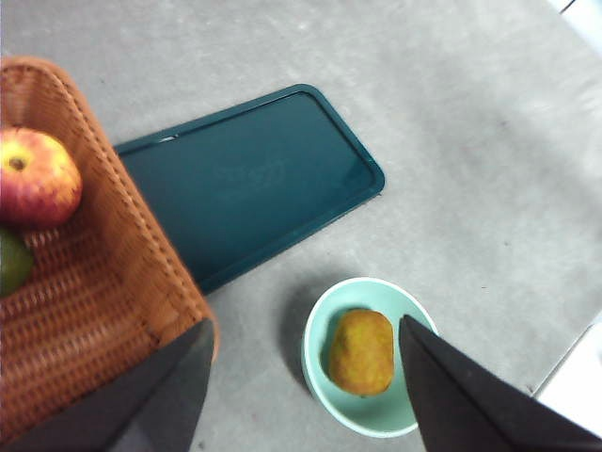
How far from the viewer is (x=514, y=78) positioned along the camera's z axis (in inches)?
26.23

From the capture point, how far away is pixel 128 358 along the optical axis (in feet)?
1.04

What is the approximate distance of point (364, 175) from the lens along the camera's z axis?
481 mm

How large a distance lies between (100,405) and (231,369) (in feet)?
0.93

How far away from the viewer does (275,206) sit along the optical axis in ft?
1.40

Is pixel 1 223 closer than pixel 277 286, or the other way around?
pixel 1 223

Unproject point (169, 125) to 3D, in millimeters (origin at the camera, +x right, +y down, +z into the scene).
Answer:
(-140, -102, 433)

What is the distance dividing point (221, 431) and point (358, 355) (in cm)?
12.0

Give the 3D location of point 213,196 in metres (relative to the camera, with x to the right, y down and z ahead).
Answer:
(-0.091, -0.029, 0.409)

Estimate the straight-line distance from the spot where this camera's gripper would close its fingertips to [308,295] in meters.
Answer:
0.28

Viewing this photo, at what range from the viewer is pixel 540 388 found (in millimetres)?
433

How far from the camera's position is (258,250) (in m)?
0.40

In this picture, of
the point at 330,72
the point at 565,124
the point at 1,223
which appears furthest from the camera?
the point at 565,124

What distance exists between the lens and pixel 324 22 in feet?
1.92

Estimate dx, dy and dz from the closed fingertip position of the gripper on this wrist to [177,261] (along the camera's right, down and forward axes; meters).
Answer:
(-0.095, -0.005, 0.185)

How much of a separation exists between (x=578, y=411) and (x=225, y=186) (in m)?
0.42

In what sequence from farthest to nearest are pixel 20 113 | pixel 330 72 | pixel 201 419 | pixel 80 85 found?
1. pixel 330 72
2. pixel 80 85
3. pixel 20 113
4. pixel 201 419

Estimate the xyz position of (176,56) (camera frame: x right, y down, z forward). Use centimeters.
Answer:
(-14.6, -18.9, 47.6)

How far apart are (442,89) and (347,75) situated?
0.477 feet

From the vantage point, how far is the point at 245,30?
0.53 metres

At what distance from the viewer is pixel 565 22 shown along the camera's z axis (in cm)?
80.6

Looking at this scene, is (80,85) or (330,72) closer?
(80,85)

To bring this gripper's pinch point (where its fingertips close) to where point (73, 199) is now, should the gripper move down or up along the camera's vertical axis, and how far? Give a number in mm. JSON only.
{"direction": "up", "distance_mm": 50}

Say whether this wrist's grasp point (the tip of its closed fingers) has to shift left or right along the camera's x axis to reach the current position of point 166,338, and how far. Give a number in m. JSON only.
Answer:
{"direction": "left", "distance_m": 0.105}

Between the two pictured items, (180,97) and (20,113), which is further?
(180,97)

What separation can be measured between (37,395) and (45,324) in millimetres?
49

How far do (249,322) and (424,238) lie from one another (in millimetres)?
217
